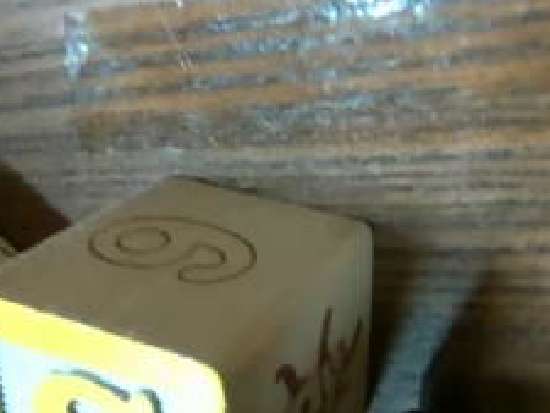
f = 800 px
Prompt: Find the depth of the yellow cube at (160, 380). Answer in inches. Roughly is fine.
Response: approx. 3 in

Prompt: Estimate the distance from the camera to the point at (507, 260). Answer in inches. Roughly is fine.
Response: approx. 3 in

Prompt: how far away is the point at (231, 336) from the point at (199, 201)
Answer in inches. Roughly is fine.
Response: approx. 1 in

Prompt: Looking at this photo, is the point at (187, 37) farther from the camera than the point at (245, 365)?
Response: yes

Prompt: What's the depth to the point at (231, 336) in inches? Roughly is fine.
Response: approx. 3 in

